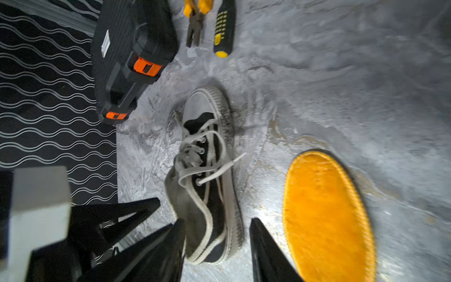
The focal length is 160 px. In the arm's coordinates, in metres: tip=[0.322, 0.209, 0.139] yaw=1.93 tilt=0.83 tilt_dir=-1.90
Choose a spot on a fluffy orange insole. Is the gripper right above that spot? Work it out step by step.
Fluffy orange insole: at (326, 223)
Spot straight below the gripper: (287, 185)
Error right in the picture ≈ 0.040 m
Error up in the picture ≈ -0.030 m
Picture right, in the arm's axes = (cos(yaw), sin(yaw)) = (cos(1.93), sin(1.93)) = (-0.352, 0.936)
Picture up, in the arm's axes = (-sin(yaw), cos(yaw)) = (-0.936, -0.352)
Move = error right × picture right + error up × picture up = 0.040 × (-0.352, 0.936) + (-0.030) × (-0.936, -0.352) = (0.014, 0.048) m
New position = tip + move = (0.322, 0.209) + (0.014, 0.048) = (0.336, 0.257) m
Length of the move = √(0.014² + 0.048²) = 0.050 m
Lined up (within 0.02 m)? 0.050 ≥ 0.02, so no
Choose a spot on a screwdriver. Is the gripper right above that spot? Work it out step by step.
Screwdriver: at (224, 31)
Spot straight below the gripper: (287, 185)
Error right in the picture ≈ -0.076 m
Error up in the picture ≈ 0.194 m
Picture right, in the arm's axes = (cos(yaw), sin(yaw)) = (cos(1.93), sin(1.93)) = (-0.352, 0.936)
Picture up, in the arm's axes = (-sin(yaw), cos(yaw)) = (-0.936, -0.352)
Move = error right × picture right + error up × picture up = -0.076 × (-0.352, 0.936) + 0.194 × (-0.936, -0.352) = (-0.155, -0.139) m
New position = tip + move = (0.322, 0.209) + (-0.155, -0.139) = (0.167, 0.070) m
Length of the move = √((-0.155)² + (-0.139)²) = 0.208 m
Lined up (within 0.02 m)? 0.208 ≥ 0.02, so no
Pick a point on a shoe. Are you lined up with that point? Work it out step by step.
Shoe: at (198, 181)
Spot straight below the gripper: (287, 185)
Error right in the picture ≈ -0.090 m
Error up in the picture ≈ 0.001 m
Picture right, in the arm's axes = (cos(yaw), sin(yaw)) = (cos(1.93), sin(1.93)) = (-0.352, 0.936)
Picture up, in the arm's axes = (-sin(yaw), cos(yaw)) = (-0.936, -0.352)
Move = error right × picture right + error up × picture up = -0.090 × (-0.352, 0.936) + 0.001 × (-0.936, -0.352) = (0.031, -0.085) m
New position = tip + move = (0.322, 0.209) + (0.031, -0.085) = (0.353, 0.124) m
Length of the move = √(0.031² + (-0.085)²) = 0.090 m
Lined up (within 0.02 m)? 0.090 ≥ 0.02, so no
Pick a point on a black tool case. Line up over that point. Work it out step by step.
Black tool case: at (135, 44)
Spot straight below the gripper: (287, 185)
Error right in the picture ≈ -0.252 m
Error up in the picture ≈ 0.221 m
Picture right, in the arm's axes = (cos(yaw), sin(yaw)) = (cos(1.93), sin(1.93)) = (-0.352, 0.936)
Picture up, in the arm's axes = (-sin(yaw), cos(yaw)) = (-0.936, -0.352)
Move = error right × picture right + error up × picture up = -0.252 × (-0.352, 0.936) + 0.221 × (-0.936, -0.352) = (-0.118, -0.314) m
New position = tip + move = (0.322, 0.209) + (-0.118, -0.314) = (0.204, -0.105) m
Length of the move = √((-0.118)² + (-0.314)²) = 0.335 m
Lined up before the move (within 0.02 m)? 0.335 ≥ 0.02, so no
